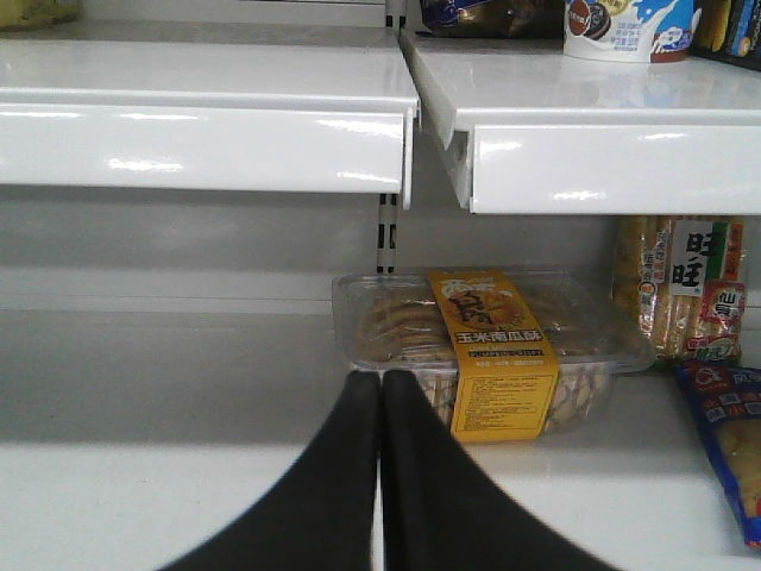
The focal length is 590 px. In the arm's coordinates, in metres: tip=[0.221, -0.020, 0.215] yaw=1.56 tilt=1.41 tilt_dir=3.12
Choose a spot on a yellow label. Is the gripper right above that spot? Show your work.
Yellow label: at (505, 357)
Going straight down, the gripper lands: below the image
Gap right in the image ≈ 0.100 m
Gap up in the image ≈ 0.241 m
Image right, in the arm's axes = (cos(yaw), sin(yaw)) = (cos(1.56), sin(1.56)) = (0.011, 1.000)
Image up, in the arm's axes = (-sin(yaw), cos(yaw)) = (-1.000, 0.011)
Move = gap right × image right + gap up × image up = 0.100 × (0.011, 1.000) + 0.241 × (-1.000, 0.011) = (-0.240, 0.103) m
Goal = tip + move = (0.221, -0.020) + (-0.240, 0.103) = (-0.019, 0.083) m
Distance to move = √((-0.240)² + 0.103²) = 0.261 m
Lined up (within 0.02 m)? 0.261 ≥ 0.02, so no
